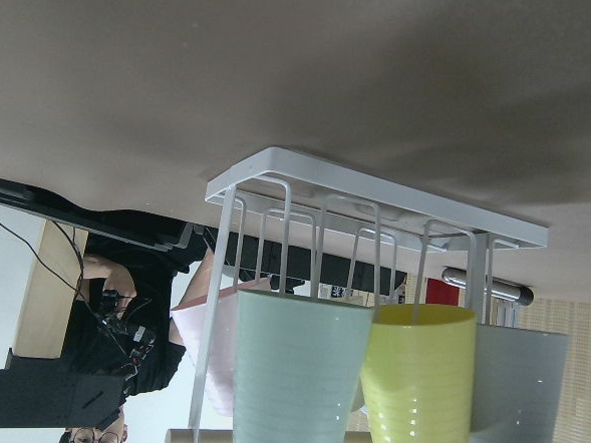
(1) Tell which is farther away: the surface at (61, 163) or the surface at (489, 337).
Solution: The surface at (61, 163).
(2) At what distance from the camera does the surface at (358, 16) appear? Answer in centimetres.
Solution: 12.9 cm.
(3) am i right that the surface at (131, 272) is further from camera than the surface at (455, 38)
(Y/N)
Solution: Y.
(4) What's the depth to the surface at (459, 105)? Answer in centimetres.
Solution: 17.3 cm.
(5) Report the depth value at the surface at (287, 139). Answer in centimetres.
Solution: 23.8 cm.
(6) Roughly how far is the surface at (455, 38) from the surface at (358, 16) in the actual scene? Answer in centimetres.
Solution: 2.8 cm.
